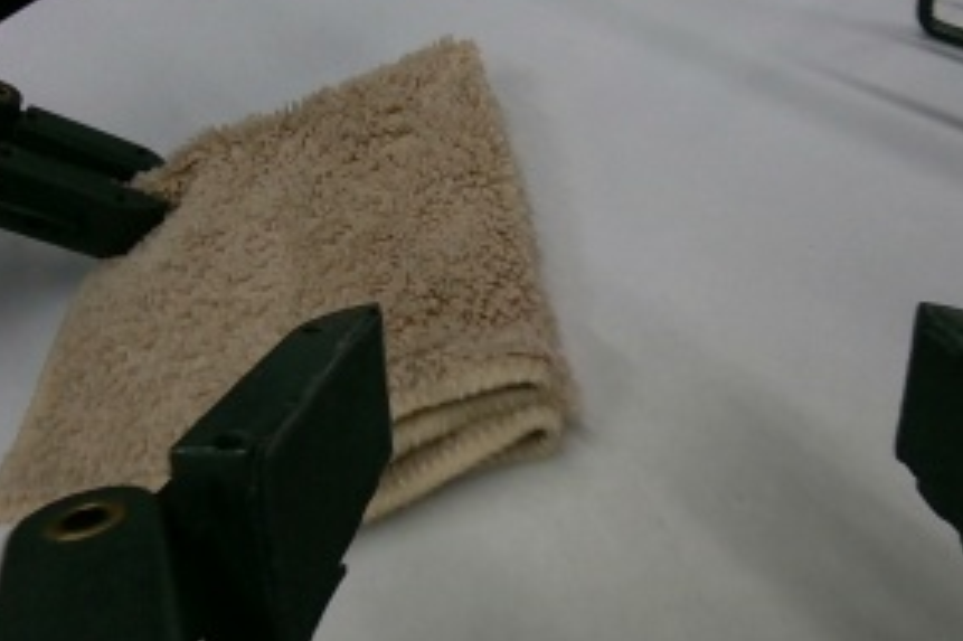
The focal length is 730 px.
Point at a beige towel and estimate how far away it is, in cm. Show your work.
Pixel: (350, 203)
Edge pixels: (26, 427), (529, 232)
Size in pixels = sqrt((529 - 26)**2 + (427 - 232)**2) = 539 px
Physical size ~ 13.6 cm
Depth = focal length * physical size / size in pixels = 730 * 13.6 / 539 = 18.4 cm
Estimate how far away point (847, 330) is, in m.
0.153
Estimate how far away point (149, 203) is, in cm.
20.7
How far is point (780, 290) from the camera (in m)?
0.162
